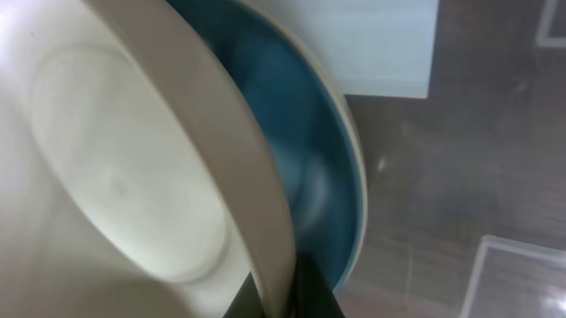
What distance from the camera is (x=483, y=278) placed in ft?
0.632

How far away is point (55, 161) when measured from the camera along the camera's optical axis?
0.491 ft

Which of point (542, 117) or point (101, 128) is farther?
point (542, 117)

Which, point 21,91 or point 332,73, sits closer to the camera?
point 21,91

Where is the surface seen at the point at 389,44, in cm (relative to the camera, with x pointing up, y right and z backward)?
(5.8, 5.4, -16.3)

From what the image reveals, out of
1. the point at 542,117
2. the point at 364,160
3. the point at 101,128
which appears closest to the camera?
the point at 101,128

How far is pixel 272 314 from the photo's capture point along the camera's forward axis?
2.76 inches

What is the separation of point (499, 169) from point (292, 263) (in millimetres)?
138

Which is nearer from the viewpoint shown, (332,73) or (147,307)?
(147,307)

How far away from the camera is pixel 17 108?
0.139 metres

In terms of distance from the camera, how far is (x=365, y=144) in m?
0.191

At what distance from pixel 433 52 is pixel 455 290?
14.7 cm

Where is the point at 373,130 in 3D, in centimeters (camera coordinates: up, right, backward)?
(1.6, 5.2, -18.5)

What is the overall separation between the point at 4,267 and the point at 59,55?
110mm

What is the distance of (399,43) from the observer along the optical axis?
161 millimetres

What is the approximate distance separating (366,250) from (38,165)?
19.7cm

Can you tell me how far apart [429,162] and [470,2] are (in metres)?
0.081

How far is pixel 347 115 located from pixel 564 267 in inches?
5.42

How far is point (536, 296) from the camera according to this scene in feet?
0.601

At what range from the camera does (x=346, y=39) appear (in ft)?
0.561

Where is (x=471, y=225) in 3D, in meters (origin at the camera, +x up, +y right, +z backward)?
(-0.037, 0.106, -0.183)

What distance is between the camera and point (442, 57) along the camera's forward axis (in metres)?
0.155

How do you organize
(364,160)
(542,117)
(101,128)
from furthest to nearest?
(364,160), (542,117), (101,128)
